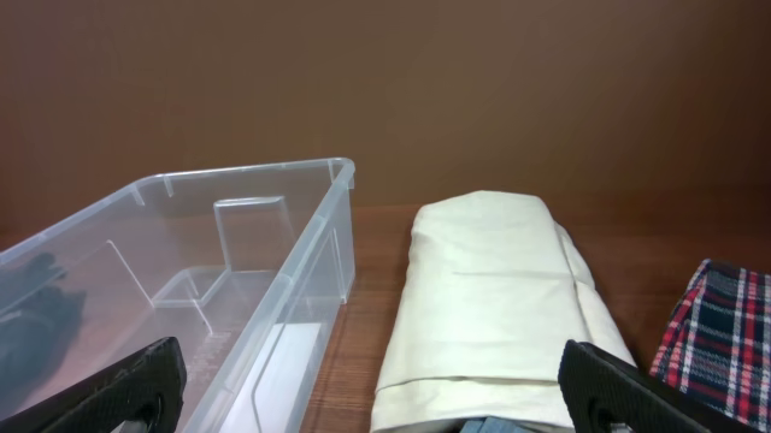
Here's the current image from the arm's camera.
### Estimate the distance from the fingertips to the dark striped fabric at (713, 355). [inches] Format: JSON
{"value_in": 12.6}

